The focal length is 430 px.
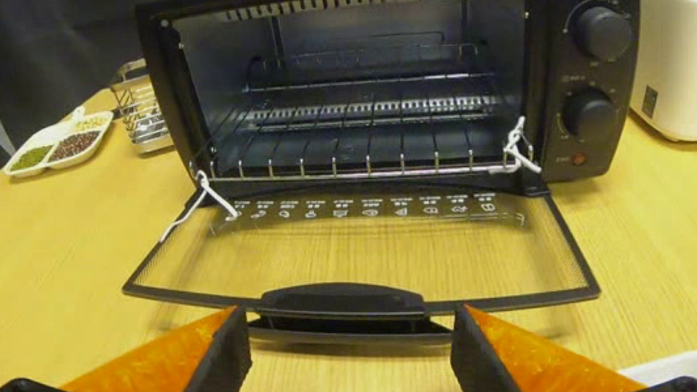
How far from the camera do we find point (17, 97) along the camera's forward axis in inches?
28.81

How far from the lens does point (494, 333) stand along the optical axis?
12.6cm

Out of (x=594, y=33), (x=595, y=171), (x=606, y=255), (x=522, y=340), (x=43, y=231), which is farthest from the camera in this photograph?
(x=43, y=231)

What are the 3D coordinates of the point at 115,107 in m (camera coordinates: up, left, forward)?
(0.150, 0.370, 0.595)

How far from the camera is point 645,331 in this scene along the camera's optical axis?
0.19 meters

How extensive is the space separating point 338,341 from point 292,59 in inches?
14.59

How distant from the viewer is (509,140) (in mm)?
258

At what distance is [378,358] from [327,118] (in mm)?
255

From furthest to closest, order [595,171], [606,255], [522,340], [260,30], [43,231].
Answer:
[260,30], [43,231], [595,171], [606,255], [522,340]

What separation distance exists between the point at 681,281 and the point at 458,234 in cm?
16.0

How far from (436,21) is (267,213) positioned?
31.7 cm

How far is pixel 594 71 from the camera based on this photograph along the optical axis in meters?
0.23

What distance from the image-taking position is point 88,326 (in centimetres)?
24.8

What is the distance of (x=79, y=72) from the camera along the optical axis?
718 mm

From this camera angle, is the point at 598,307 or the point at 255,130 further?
the point at 255,130

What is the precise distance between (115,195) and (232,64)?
0.617ft

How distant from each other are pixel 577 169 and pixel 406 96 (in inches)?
7.35

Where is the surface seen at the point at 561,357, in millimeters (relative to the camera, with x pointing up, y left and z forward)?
(-55, -60, 105)

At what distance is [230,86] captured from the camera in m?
0.36

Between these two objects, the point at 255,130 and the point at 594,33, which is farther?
the point at 255,130

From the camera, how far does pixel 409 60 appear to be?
458 millimetres

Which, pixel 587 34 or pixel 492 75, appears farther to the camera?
pixel 492 75

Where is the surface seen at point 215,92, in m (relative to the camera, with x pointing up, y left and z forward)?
(0.095, 0.109, 0.326)
